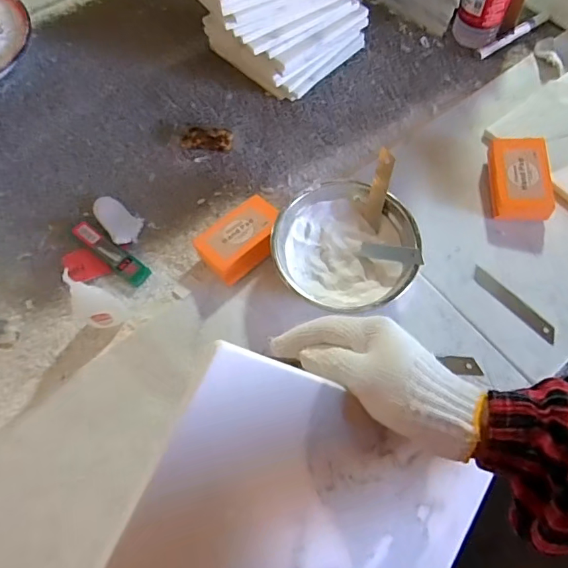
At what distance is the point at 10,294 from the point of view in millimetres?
543

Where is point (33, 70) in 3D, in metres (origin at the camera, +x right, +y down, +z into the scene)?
(-0.365, -0.312, 0.685)

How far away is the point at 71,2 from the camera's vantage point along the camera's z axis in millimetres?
743

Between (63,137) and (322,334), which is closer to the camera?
(322,334)

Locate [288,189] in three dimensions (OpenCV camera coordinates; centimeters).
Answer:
(0.6, -11.8, 58.1)

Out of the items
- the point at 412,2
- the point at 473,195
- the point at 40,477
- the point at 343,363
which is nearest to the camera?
the point at 343,363

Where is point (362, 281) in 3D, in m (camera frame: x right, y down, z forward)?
(0.082, -0.003, 0.497)

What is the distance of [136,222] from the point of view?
560mm

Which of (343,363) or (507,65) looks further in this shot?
(507,65)

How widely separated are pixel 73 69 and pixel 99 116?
0.109 meters

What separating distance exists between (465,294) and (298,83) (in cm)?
34.5

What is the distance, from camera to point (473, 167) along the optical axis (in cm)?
57.1

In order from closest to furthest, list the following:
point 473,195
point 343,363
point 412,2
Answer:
point 343,363 → point 473,195 → point 412,2

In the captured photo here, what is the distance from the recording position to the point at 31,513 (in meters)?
0.449

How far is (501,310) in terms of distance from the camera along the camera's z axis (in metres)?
0.494

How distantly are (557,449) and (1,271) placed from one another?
0.563 m

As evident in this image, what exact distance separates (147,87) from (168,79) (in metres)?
0.031

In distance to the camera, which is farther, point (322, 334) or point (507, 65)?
point (507, 65)

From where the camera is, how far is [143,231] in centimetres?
56.7

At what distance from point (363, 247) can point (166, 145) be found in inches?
11.72

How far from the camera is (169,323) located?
0.510 metres

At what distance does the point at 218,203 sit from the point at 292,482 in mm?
349

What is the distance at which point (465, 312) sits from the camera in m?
0.498
